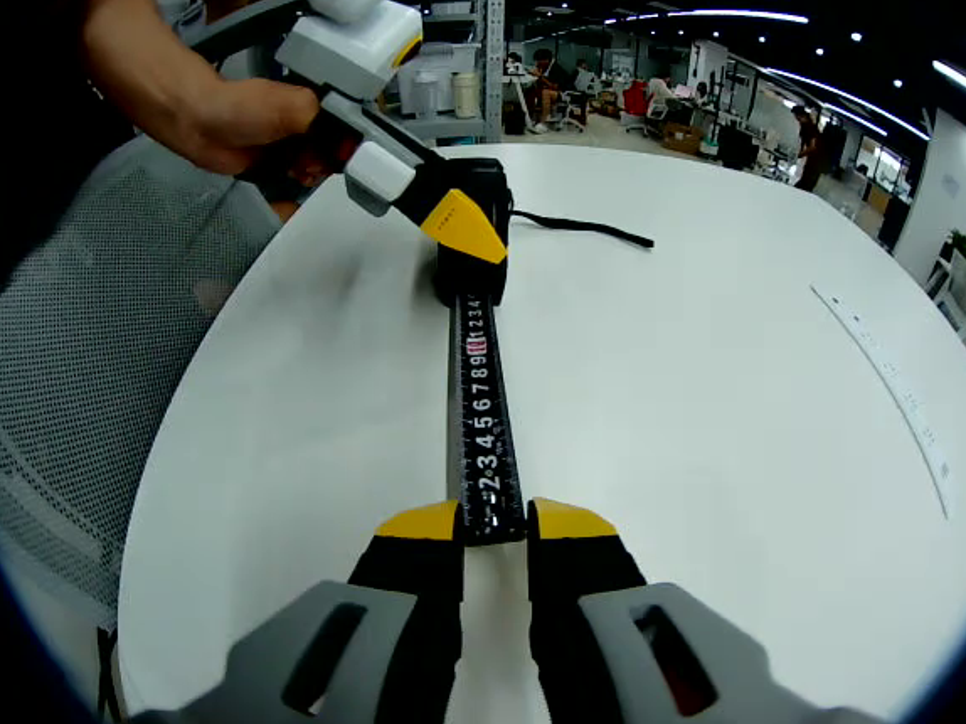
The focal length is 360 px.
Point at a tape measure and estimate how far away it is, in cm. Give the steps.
Position in the image: (482, 440)
Edge pixels: (449, 423), (508, 414)
Apparent span = √((508 − 449)² + (423 − 414)²) = 60 px
Actual span ≈ 2.5 cm
Depth = focal length × actual span ÷ apparent span = 360 × 2.5 ÷ 60 = 15.0 cm
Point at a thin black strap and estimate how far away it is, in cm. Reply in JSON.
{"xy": [537, 219], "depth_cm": 31.7}
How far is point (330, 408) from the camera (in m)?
0.168
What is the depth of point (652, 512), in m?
0.131
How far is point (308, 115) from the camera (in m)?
0.146
